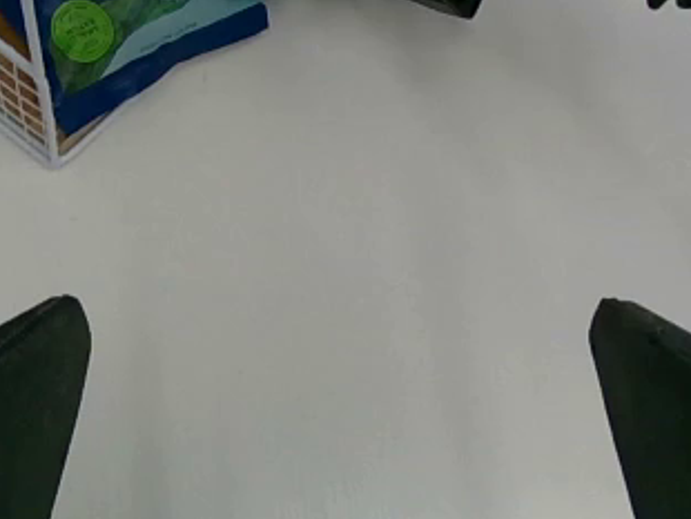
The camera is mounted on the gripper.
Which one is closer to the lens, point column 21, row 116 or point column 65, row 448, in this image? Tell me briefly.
Point column 65, row 448 is in front.

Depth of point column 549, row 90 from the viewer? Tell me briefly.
The depth is 0.52 m.

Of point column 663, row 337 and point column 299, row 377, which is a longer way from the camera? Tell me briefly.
Point column 299, row 377 is deeper.

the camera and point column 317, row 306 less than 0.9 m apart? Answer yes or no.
Yes

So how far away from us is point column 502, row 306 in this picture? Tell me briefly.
0.46 m.

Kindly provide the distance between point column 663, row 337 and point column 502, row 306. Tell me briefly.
0.34 m or so.

